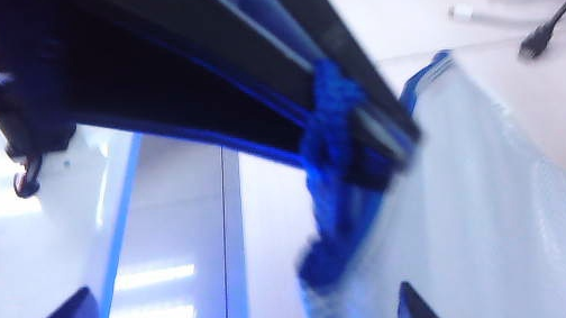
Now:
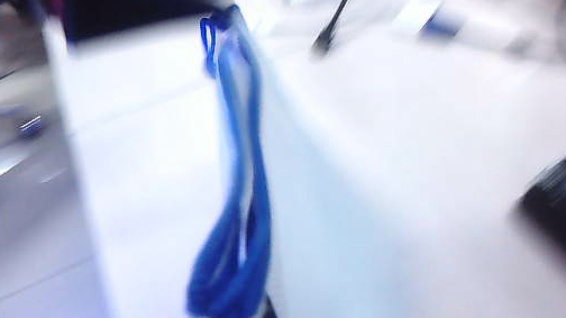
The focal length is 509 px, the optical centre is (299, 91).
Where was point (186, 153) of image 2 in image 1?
hidden
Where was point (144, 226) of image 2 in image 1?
[302, 206]
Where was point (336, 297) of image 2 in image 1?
out of view
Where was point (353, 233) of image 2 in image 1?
[558, 293]
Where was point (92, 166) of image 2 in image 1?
hidden
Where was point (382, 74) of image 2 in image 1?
out of view
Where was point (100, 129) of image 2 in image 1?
hidden
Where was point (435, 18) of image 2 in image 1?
out of view
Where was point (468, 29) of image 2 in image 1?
out of view
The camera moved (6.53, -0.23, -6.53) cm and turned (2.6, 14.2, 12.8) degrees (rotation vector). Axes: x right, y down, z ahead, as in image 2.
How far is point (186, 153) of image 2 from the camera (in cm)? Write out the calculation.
Match in image 1: hidden, so can't triangulate
Depth: about 52.5 cm
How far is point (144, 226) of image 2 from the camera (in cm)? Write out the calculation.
Match in image 1: (302, 206)
Lens distortion: small
With the camera's turn undone = (302, 206) rotated by (-2.6, -14.2, -12.8) degrees = (203, 244)
Disparity in x = 203 - 144 = 59 px
Pixels from centre = 203 - 299 = -96 px
Depth = (focal length * move right - pixels from centre * move ahead) / disparity = (509 * 6.53 - (-96) * (-6.53)) / 59 = (3323.77 - 626.88) / 59 = 2696.89 / 59 = 45.7 cm
